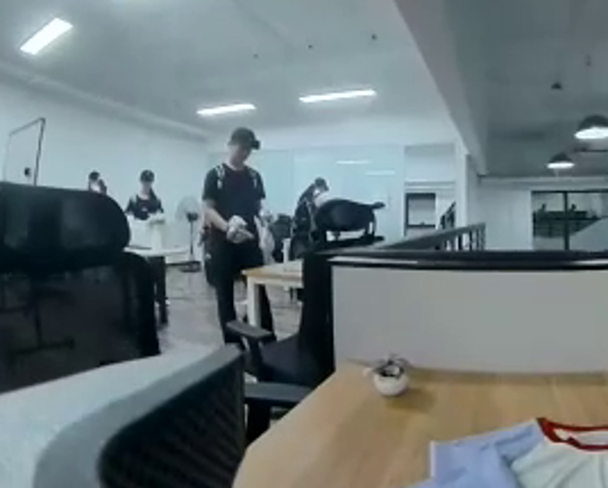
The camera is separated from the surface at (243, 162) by 2.69m.
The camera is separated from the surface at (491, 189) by 6.03m.
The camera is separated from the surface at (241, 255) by 2.69m.
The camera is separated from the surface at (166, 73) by 5.49m.
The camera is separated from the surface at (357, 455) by 0.49m.
